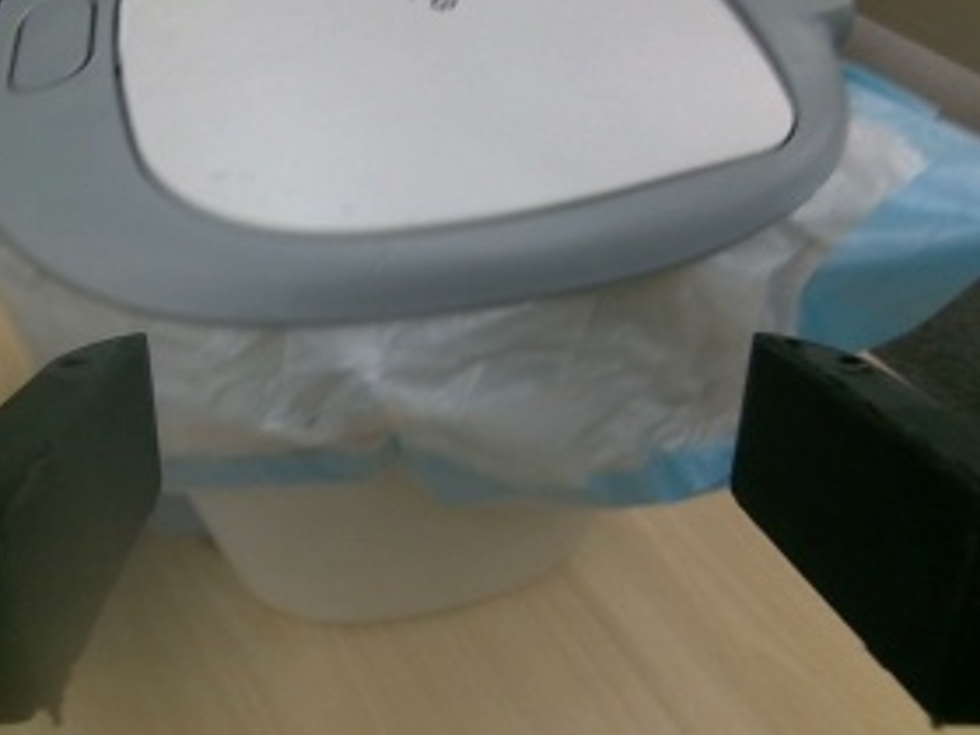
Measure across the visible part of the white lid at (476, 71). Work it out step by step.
Actual size ≈ 14.7 cm
Edge pixels: (124, 71), (771, 71)
Size in the image = 771 − 124 = 647 px
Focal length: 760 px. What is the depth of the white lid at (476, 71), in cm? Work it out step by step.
Distance from the camera = focal length × actual size / size in the image = 760 × 14.7 / 647 = 17.3 cm
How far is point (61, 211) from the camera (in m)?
0.15
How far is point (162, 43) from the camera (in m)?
0.18
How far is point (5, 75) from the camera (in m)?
0.18
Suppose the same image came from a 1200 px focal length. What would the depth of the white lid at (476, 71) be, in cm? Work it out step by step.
Distance from the camera = focal length × actual size / size in the image = 1200 × 14.7 / 647 = 27.3 cm
